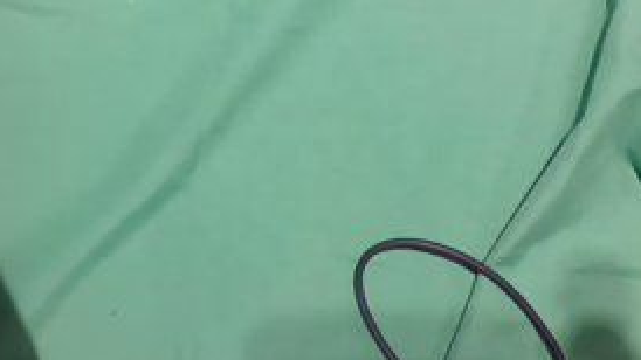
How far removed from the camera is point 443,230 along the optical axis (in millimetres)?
427

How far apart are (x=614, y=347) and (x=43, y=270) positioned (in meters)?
0.231

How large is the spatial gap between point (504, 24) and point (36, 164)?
19.5 cm

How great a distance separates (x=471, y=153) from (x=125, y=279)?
0.484ft

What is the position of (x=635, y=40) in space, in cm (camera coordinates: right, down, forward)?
(12.3, -5.4, 42.5)

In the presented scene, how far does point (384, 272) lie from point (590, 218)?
3.31 inches

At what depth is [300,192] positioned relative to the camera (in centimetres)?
42.4

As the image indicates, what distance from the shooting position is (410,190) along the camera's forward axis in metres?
0.426

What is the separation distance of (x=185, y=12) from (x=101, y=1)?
3.4 cm

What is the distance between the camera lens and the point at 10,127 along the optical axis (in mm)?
417

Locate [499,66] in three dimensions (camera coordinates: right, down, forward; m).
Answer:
(0.071, -0.045, 0.426)

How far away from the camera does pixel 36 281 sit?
419mm

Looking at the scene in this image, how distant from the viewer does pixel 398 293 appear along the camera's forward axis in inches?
16.78

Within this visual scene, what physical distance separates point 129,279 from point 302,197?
0.253ft

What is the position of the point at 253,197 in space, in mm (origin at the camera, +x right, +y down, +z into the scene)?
(-27, 7, 423)

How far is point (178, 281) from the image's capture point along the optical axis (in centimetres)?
42.2

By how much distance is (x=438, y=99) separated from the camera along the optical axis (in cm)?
42.5

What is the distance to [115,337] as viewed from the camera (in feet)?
1.381
